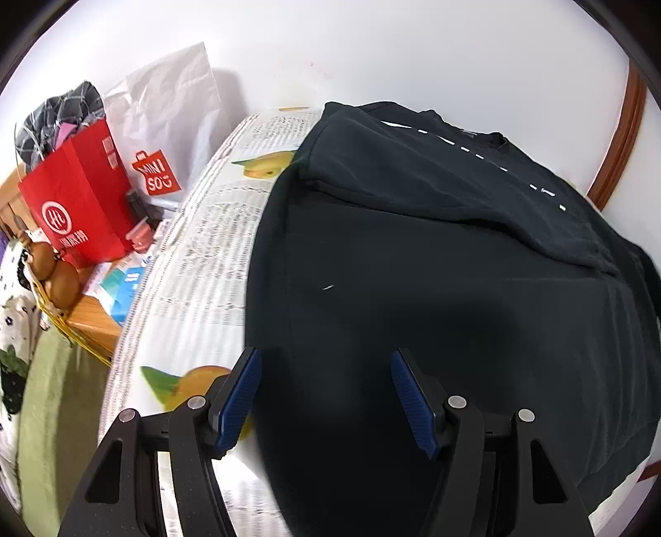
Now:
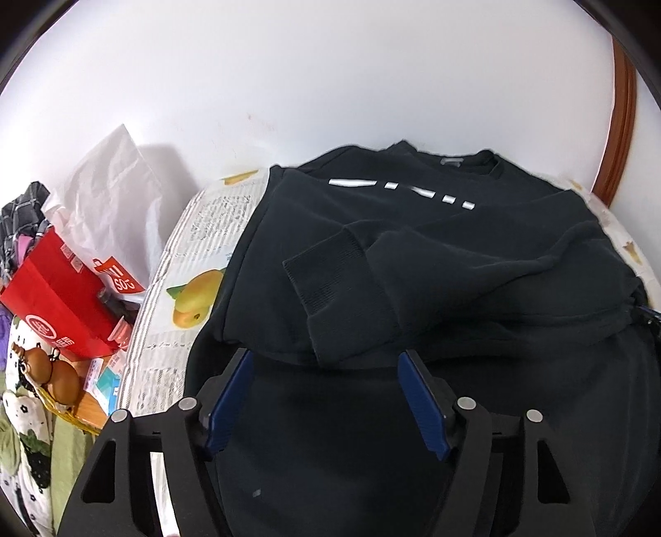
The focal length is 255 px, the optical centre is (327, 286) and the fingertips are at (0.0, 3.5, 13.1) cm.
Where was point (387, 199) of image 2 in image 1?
[420, 138]
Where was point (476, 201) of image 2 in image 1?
[485, 157]
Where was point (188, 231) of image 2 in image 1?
[249, 133]
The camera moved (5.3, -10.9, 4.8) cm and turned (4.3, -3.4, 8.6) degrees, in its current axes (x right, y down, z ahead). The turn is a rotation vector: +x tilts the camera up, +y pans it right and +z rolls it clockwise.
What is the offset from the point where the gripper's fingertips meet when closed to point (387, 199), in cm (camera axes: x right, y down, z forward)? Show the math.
Same point in image 1: (420, 138)
Lens distortion: too large to triangulate
Depth by eye ~ 25.3 cm
Right of the camera ~ 6.3 cm
Down from the camera ~ -9.2 cm
Offset = (right, down, depth) - fingertips = (6.3, -9.2, 25.3) - (0.0, 3.5, 13.1) = (6.3, -12.7, 12.2) cm
If I closed now, would that point be between the fingertips? no
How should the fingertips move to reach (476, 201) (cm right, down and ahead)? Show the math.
Same point in image 1: (485, 157)
Lens distortion: too large to triangulate
Depth by eye ~ 25.6 cm
Right of the camera ~ 17.8 cm
Down from the camera ~ -10.2 cm
Offset = (right, down, depth) - fingertips = (17.8, -10.2, 25.6) - (0.0, 3.5, 13.1) = (17.8, -13.7, 12.5) cm
If I closed now, would that point be between the fingertips? no
